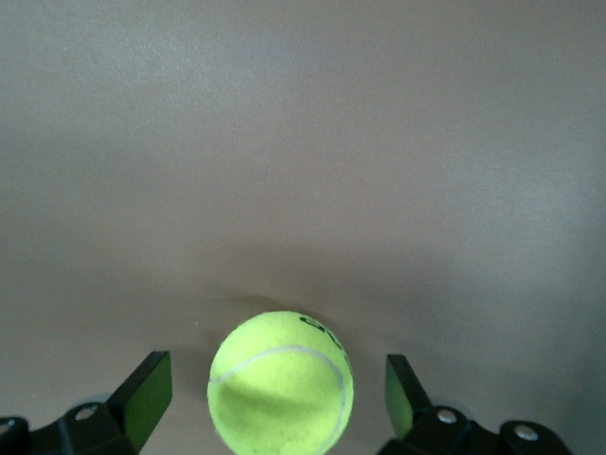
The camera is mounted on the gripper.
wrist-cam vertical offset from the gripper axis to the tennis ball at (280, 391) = 0.2 centimetres down
